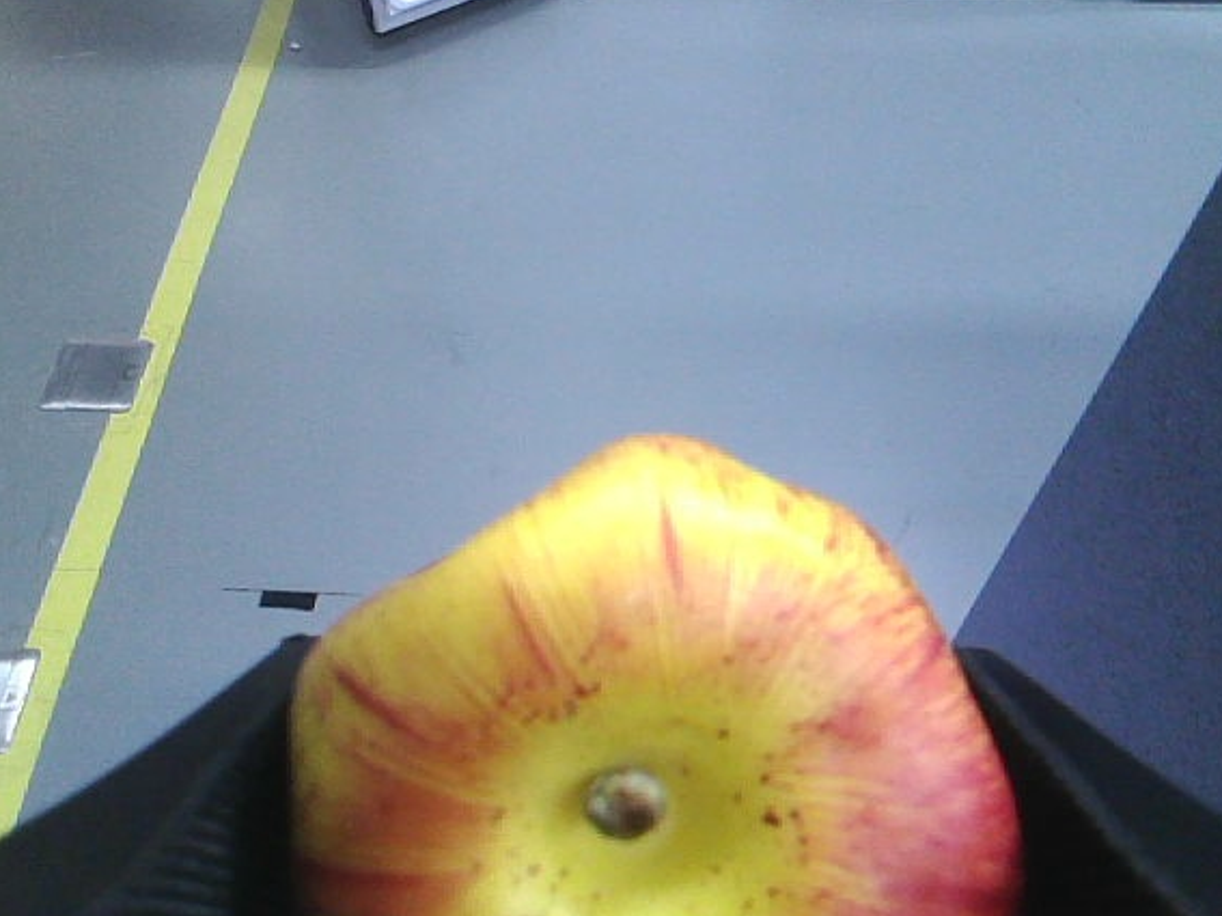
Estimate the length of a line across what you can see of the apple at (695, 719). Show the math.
True size ≈ 6.2 cm
Edge pixels: (292, 719), (981, 719)
Size in pixels = 981 − 292 = 689 px
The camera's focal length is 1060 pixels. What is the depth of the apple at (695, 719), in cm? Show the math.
Distance from the camera = focal length × true size / size in pixels = 1060 × 6.2 / 689 = 9.5 cm
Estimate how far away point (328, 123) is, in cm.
169.1
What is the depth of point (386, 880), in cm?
9.0
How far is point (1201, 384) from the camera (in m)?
0.583
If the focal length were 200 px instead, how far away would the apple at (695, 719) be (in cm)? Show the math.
Distance from the camera = focal length × true size / size in pixels = 200 × 6.2 / 689 = 1.8 cm
